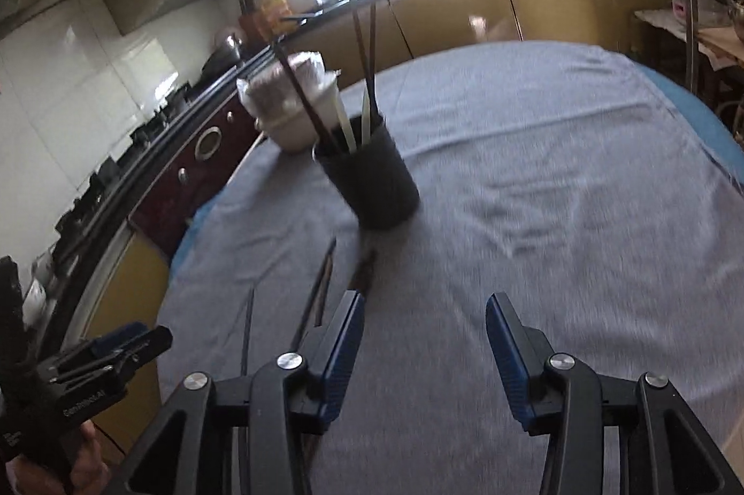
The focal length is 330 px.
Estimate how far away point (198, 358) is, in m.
0.310
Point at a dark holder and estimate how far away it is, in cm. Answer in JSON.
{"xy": [373, 179], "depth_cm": 30.6}
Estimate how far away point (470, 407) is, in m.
0.195
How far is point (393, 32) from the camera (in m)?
1.086
